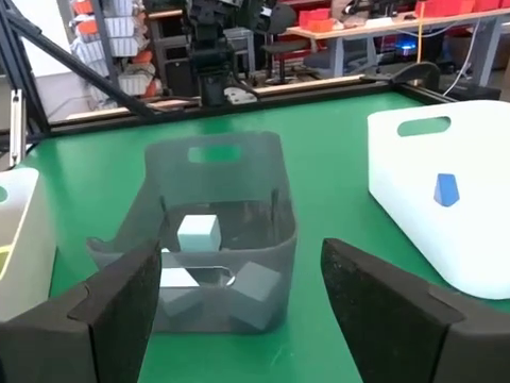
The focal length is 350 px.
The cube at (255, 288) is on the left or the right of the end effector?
right
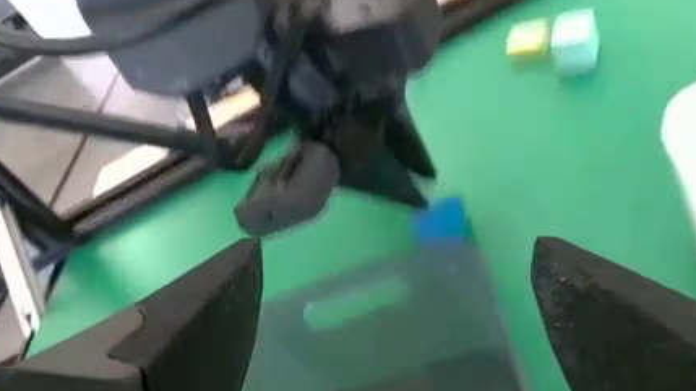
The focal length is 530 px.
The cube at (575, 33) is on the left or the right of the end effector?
right
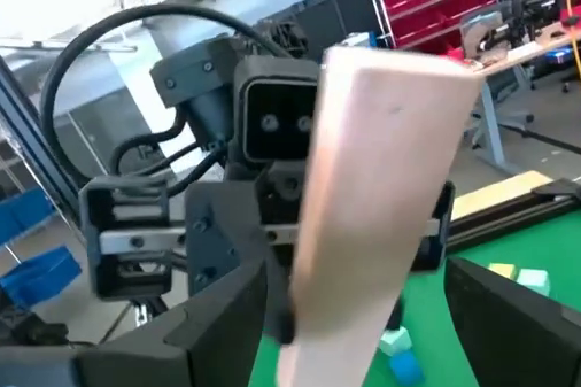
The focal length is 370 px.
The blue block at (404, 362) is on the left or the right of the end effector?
right
